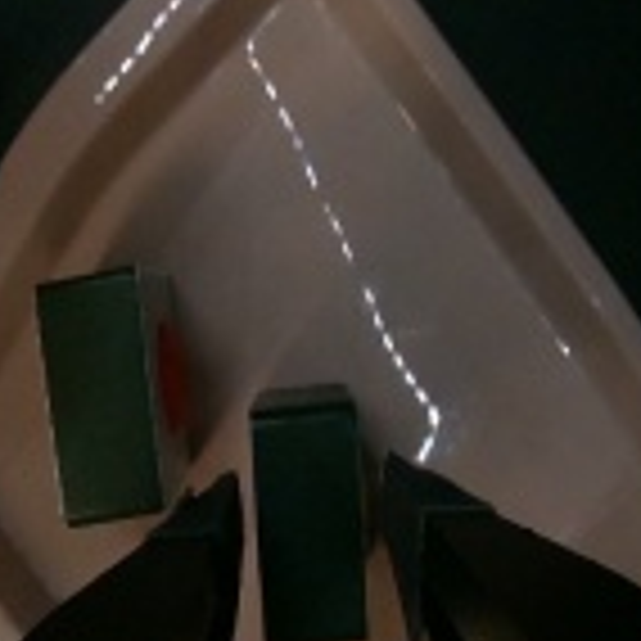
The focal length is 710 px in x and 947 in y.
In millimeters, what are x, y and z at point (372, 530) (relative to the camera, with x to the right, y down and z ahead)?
(13, 40, 177)

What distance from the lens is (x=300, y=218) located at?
0.177 m

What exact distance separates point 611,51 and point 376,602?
0.117 meters

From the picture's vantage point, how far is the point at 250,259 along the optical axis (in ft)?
0.580

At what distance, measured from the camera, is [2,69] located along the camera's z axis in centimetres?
17.2

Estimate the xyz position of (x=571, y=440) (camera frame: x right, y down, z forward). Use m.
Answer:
(0.063, 0.023, 0.181)

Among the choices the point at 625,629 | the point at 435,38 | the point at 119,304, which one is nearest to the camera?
the point at 625,629

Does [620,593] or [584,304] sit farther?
[584,304]

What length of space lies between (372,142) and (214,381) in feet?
0.192

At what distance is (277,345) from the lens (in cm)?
17.7

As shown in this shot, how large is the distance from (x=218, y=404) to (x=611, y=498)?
0.102 m

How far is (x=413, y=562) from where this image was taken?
0.402 ft

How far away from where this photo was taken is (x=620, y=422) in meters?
0.180

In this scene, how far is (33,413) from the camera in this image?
0.174 metres

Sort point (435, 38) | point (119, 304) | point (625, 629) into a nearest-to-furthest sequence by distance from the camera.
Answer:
point (625, 629) → point (119, 304) → point (435, 38)

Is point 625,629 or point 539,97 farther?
point 539,97

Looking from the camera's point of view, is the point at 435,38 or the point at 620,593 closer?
the point at 620,593

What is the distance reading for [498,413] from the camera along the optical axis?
180 mm

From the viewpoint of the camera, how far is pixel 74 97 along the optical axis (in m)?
0.159

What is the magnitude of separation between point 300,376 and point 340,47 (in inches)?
2.37

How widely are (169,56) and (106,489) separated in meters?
0.074

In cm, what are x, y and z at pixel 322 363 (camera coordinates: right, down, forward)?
(0.0, 0.8, 17.8)

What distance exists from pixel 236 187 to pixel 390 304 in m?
0.044
